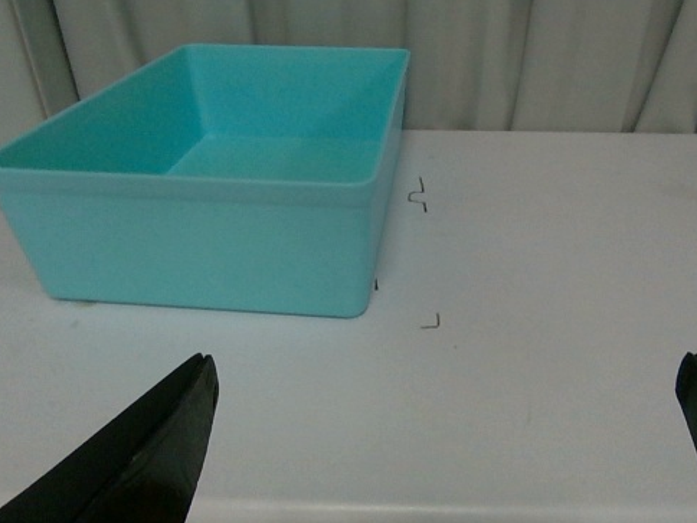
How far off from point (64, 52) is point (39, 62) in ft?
0.12

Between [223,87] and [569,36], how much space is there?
1.199 feet

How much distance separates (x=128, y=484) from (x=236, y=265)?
0.30 m

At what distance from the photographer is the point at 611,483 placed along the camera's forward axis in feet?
0.95

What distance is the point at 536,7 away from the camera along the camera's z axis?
54.8cm

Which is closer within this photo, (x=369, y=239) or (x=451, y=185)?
(x=369, y=239)

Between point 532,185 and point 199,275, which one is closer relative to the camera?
point 199,275

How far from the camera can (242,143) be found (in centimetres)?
63.6

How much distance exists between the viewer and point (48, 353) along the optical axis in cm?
39.0

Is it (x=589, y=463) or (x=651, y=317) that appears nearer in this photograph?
(x=589, y=463)

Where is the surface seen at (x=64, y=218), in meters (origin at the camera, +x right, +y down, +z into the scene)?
(-0.178, -0.027, 0.371)

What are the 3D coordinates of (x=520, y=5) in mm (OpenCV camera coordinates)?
(174, -259, 558)

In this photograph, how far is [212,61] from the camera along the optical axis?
60.4 cm

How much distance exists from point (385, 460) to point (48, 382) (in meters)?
0.21

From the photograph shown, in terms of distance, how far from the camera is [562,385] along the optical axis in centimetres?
34.6

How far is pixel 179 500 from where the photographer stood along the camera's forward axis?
91 millimetres

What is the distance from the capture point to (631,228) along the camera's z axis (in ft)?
1.62
